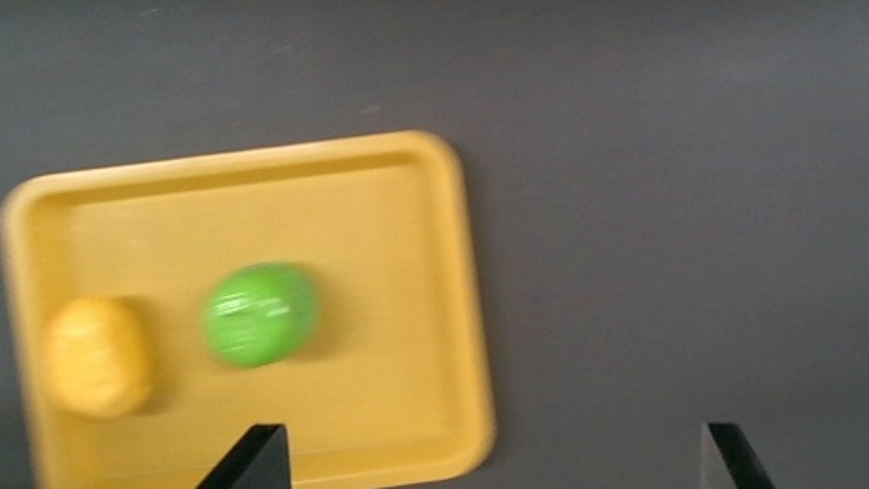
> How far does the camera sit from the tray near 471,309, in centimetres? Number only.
54.1
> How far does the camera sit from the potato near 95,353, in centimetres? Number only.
48.6
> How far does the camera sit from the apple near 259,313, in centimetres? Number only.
49.3
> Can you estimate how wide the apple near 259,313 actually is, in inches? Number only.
3.2
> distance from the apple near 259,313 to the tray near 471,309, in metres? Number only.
0.153
